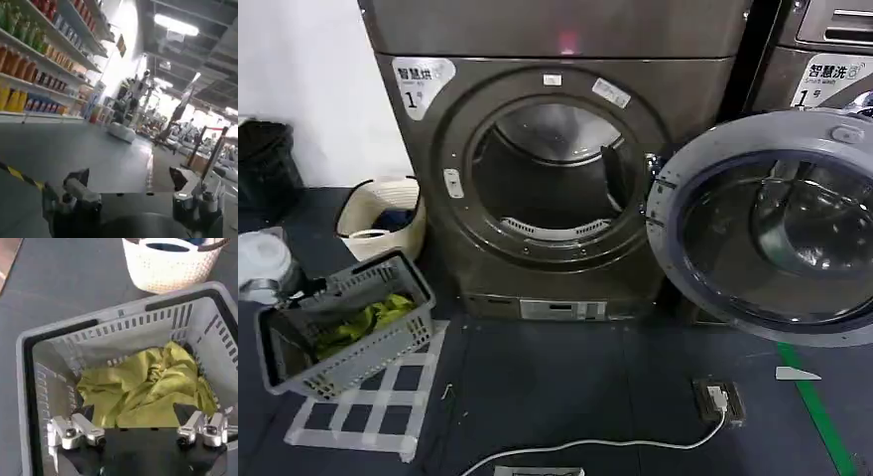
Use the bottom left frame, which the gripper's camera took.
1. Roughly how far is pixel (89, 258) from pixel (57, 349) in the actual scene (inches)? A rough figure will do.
18 inches
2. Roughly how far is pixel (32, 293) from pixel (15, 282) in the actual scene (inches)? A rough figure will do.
4 inches
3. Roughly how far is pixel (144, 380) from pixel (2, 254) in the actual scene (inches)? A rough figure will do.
32 inches
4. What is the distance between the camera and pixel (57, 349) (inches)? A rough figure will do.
18 inches
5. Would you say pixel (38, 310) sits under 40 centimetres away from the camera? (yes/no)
no
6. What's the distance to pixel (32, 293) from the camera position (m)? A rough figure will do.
0.77 metres
